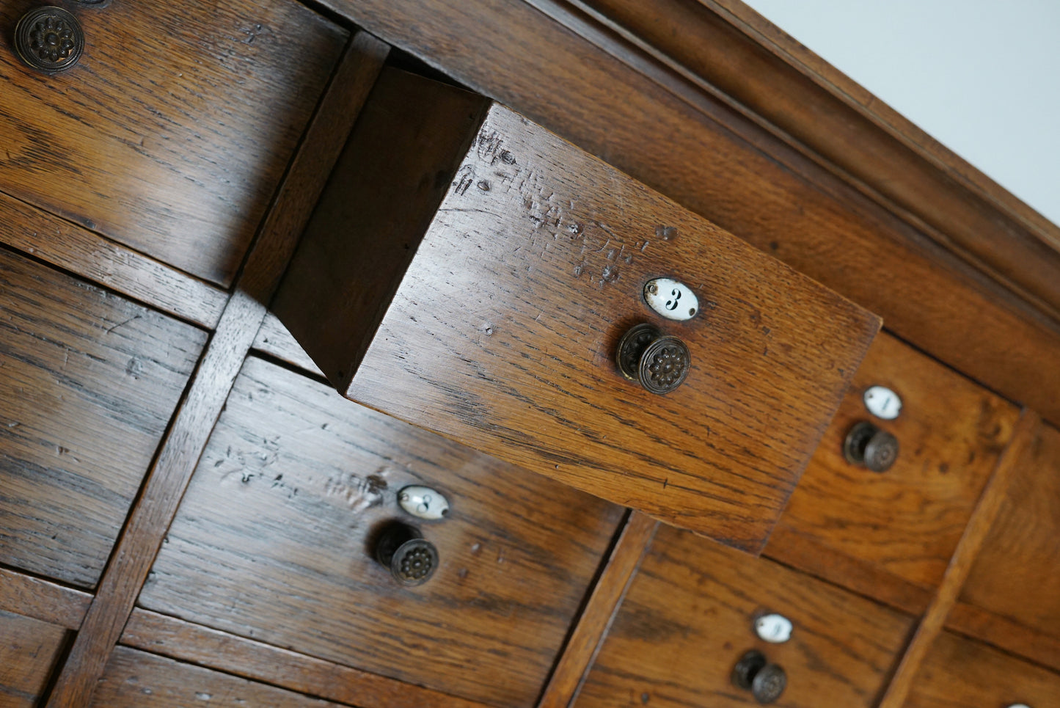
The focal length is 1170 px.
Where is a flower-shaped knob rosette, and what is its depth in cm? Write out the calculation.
Pixel: (49, 39)
Edge pixels: (15, 28), (83, 50)
Size in pixels = sqrt((83 - 15)^2 + (50 - 28)^2) = 71 px
Physical size ≈ 2.9 cm
Depth = focal length * physical size / size in pixels = 1170 * 2.9 / 71 = 47.8 cm
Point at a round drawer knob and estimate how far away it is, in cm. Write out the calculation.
Pixel: (653, 359)
Edge pixels: (619, 339), (687, 376)
Size in pixels = sqrt((687 - 619)^2 + (376 - 339)^2) = 77 px
Physical size ≈ 3.1 cm
Depth = focal length * physical size / size in pixels = 1170 * 3.1 / 77 = 47.1 cm
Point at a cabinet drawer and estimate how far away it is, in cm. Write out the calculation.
Pixel: (549, 304)
Edge pixels: (324, 198), (816, 440)
Size in pixels = sqrt((816 - 324)^2 + (440 - 198)^2) = 548 px
Physical size ≈ 21.6 cm
Depth = focal length * physical size / size in pixels = 1170 * 21.6 / 548 = 46.1 cm
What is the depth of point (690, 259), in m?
0.472
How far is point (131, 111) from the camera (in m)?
0.495
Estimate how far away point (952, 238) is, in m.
0.627
